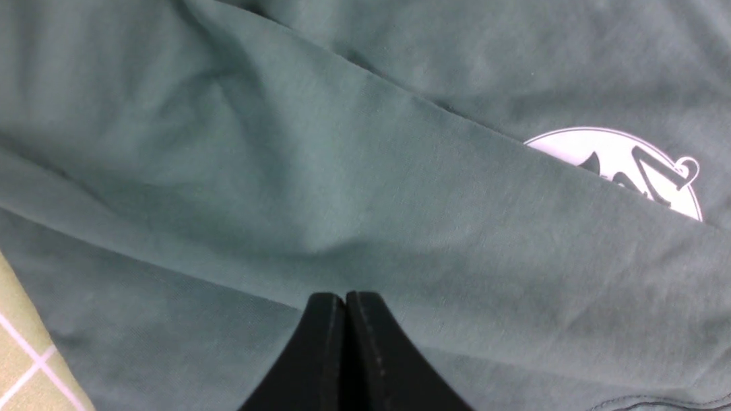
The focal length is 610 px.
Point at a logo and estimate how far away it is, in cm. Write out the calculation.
Pixel: (622, 169)
Edge pixels: (613, 181), (633, 135)
Size in the image = sqrt((633 - 613)^2 + (181 - 135)^2) = 50 px
Physical size ≈ 1.9 cm
Depth = focal length * physical size / size in the image = 610 * 1.9 / 50 = 23.2 cm
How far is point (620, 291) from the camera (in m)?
0.220
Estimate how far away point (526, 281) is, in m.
0.222
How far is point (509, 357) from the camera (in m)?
0.220
